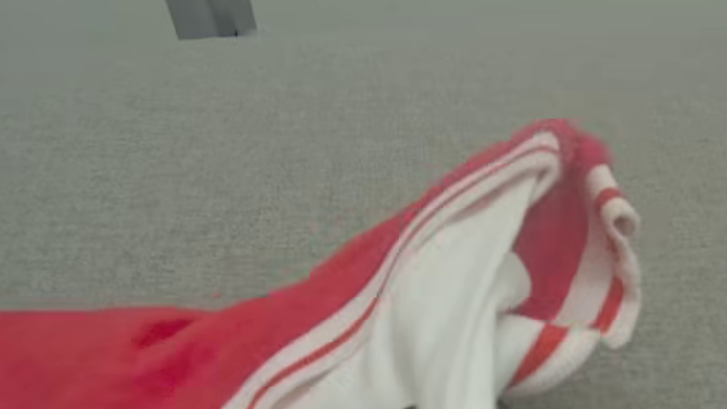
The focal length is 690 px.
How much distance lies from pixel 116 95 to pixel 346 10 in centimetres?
37.7

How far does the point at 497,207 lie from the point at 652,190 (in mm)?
144

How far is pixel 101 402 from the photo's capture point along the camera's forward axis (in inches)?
6.38

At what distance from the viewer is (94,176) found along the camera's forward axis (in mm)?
262

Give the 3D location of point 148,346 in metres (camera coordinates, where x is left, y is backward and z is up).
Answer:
(0.053, -0.175, -0.036)

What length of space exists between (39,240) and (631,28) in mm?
282

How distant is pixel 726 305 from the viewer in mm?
191

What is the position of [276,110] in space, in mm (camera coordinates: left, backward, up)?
(33, -295, 35)

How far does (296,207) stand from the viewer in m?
0.237

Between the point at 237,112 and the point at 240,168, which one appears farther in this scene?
the point at 237,112

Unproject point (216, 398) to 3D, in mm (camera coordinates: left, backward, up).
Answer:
(32, -149, -42)

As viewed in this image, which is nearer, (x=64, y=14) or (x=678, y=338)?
(x=678, y=338)

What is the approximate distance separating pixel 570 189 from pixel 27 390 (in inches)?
5.37

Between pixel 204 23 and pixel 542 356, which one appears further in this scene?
pixel 204 23

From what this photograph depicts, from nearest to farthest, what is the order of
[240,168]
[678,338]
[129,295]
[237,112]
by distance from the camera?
[678,338] → [129,295] → [240,168] → [237,112]

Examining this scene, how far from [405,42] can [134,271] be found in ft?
0.612

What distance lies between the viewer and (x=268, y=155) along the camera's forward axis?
0.874 feet

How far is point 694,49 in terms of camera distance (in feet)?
1.087

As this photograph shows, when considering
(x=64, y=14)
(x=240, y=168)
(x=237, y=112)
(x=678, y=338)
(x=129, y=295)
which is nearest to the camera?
(x=678, y=338)

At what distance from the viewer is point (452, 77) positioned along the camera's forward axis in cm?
31.5

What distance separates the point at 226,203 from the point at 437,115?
93 millimetres

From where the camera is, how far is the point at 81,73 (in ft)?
1.130

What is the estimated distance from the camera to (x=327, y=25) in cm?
66.7
